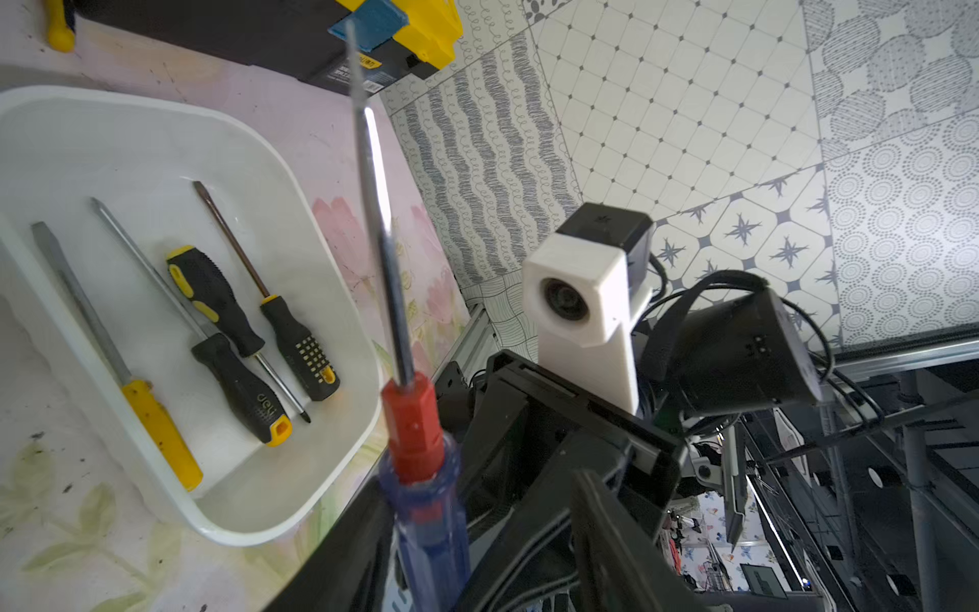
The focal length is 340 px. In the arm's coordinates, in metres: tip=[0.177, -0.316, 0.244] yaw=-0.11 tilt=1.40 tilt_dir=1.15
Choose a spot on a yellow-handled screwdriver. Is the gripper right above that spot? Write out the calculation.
Yellow-handled screwdriver: at (151, 413)
Going straight down, the gripper lands at: (100, 561)
Error right in the picture ≈ -0.023 m, after correcting for the viewing angle (in raw pixels, the point is right of the landing spot)
Error up in the picture ≈ 0.062 m
Picture right, in the arm's axes = (cos(yaw), sin(yaw)) = (cos(-0.11), sin(-0.11)) = (0.994, -0.110)
Picture up, in the arm's axes = (-sin(yaw), cos(yaw)) = (0.110, 0.994)
Move = error right * picture right + error up * picture up = -0.023 * (0.994, -0.110) + 0.062 * (0.110, 0.994) = (-0.016, 0.064) m
Target = tip + move = (0.177, -0.316) + (-0.016, 0.064) = (0.161, -0.252) m
Distance to move = sqrt((-0.016)^2 + 0.064^2) = 0.066 m
Lined up (within 0.02 m)? 0.066 >= 0.02, so no
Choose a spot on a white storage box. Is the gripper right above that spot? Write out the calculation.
White storage box: at (124, 149)
Going straight down, the gripper lands at: (100, 561)
Error right in the picture ≈ -0.117 m, after correcting for the viewing angle (in raw pixels, the point is right of the landing spot)
Error up in the picture ≈ 0.189 m
Picture right, in the arm's axes = (cos(yaw), sin(yaw)) = (cos(-0.11), sin(-0.11)) = (0.994, -0.110)
Picture up, in the arm's axes = (-sin(yaw), cos(yaw)) = (0.110, 0.994)
Move = error right * picture right + error up * picture up = -0.117 * (0.994, -0.110) + 0.189 * (0.110, 0.994) = (-0.096, 0.201) m
Target = tip + move = (0.177, -0.316) + (-0.096, 0.201) = (0.081, -0.115) m
Distance to move = sqrt((-0.096)^2 + 0.201^2) = 0.223 m
Lined up (within 0.02 m)? 0.223 >= 0.02, so no
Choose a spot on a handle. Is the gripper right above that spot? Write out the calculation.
Handle: at (301, 349)
Going straight down, the gripper lands at: (100, 561)
Error right in the picture ≈ 0.042 m
Error up in the picture ≈ 0.140 m
Picture right, in the arm's axes = (cos(yaw), sin(yaw)) = (cos(-0.11), sin(-0.11)) = (0.994, -0.110)
Picture up, in the arm's axes = (-sin(yaw), cos(yaw)) = (0.110, 0.994)
Move = error right * picture right + error up * picture up = 0.042 * (0.994, -0.110) + 0.140 * (0.110, 0.994) = (0.057, 0.135) m
Target = tip + move = (0.177, -0.316) + (0.057, 0.135) = (0.234, -0.181) m
Distance to move = sqrt(0.057^2 + 0.135^2) = 0.147 m
Lined up (within 0.02 m)? 0.147 >= 0.02, so no
